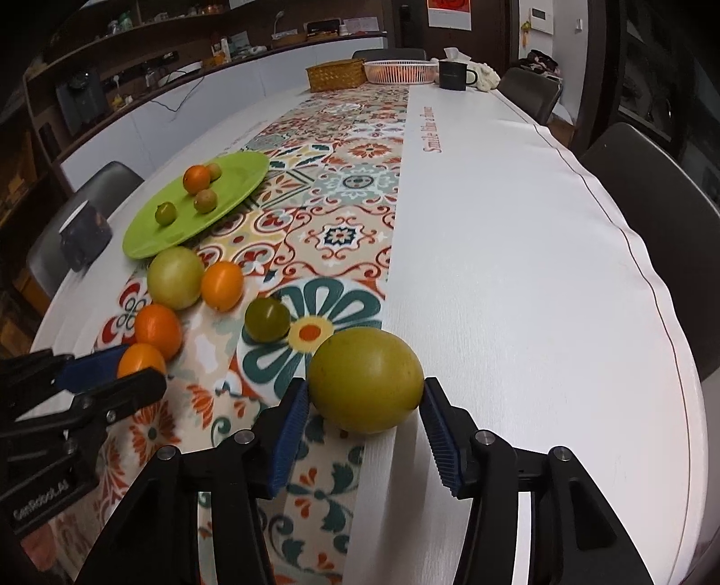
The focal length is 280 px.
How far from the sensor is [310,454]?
126mm

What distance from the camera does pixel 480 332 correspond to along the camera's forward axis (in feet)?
0.514

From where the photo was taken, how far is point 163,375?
10.9 centimetres

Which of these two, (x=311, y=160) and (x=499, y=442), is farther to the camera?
(x=311, y=160)

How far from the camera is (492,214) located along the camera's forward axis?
220 mm

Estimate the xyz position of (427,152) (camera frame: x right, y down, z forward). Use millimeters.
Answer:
(79, -197, 302)

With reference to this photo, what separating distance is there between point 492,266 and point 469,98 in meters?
0.633

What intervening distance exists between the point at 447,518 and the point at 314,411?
89mm

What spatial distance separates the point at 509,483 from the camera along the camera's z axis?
2.13 inches

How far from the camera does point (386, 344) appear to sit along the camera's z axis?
10.8cm

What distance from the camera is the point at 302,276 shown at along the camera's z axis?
7.69 inches

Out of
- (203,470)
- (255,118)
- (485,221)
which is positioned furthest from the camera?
(255,118)

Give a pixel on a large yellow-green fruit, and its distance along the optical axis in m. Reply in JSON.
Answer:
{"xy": [367, 379], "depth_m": 0.101}

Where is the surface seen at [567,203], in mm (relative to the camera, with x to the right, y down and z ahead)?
(227, -119, 232)

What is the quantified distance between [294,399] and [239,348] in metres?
0.088

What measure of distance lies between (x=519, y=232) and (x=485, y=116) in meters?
0.396

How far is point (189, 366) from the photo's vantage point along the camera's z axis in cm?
16.1

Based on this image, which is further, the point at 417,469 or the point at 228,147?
the point at 228,147
